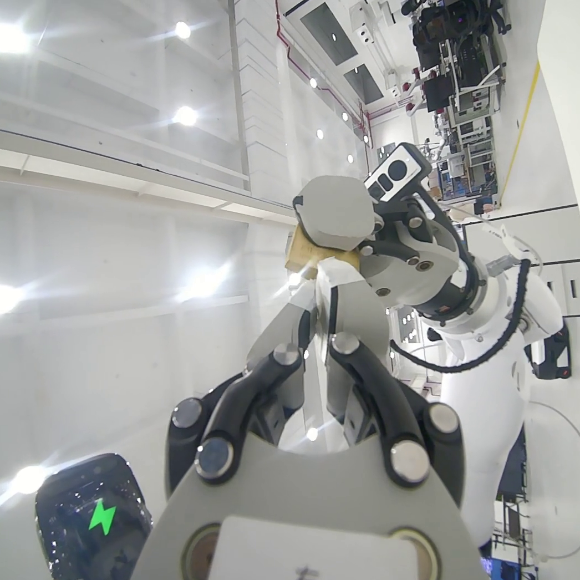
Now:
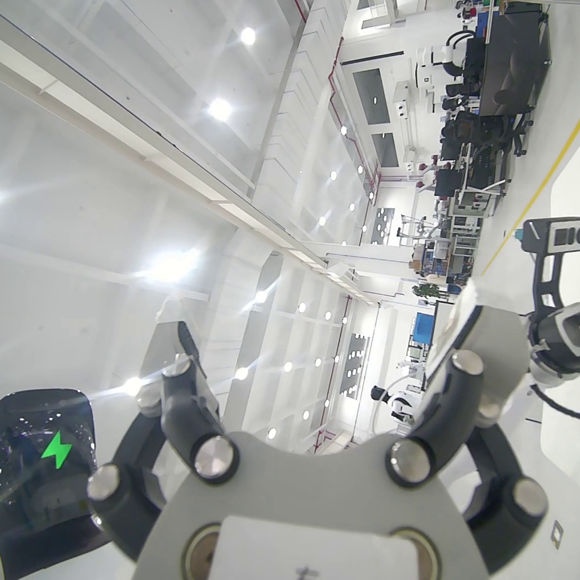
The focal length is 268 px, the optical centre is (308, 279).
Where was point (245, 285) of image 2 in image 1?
[276, 274]
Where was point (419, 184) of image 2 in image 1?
[409, 106]
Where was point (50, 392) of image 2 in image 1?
[90, 463]
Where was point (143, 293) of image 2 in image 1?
[184, 316]
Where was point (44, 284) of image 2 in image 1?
[97, 340]
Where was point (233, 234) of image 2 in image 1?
[246, 231]
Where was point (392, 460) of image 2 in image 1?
on the gripper
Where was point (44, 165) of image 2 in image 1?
[52, 237]
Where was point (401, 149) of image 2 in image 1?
[379, 77]
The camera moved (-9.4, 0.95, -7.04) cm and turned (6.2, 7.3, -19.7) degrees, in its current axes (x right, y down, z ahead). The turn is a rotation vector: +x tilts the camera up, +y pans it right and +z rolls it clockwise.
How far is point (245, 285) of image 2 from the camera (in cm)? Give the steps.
In image 1: (276, 274)
Lens distortion: small
With the camera's turn undone = (276, 274) rotated by (-6.2, -7.3, 19.7) degrees = (240, 286)
Parallax in x = 240 - 245 = -5 px, too small to triangulate
Estimated depth ≈ 419.2 cm
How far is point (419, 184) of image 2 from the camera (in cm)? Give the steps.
In image 1: (409, 106)
Lens distortion: small
With the camera's turn undone = (409, 106) rotated by (-6.2, -7.3, 19.7) degrees = (410, 184)
Parallax in x = 410 - 419 = -9 px, too small to triangulate
Estimated depth ≈ 572.1 cm
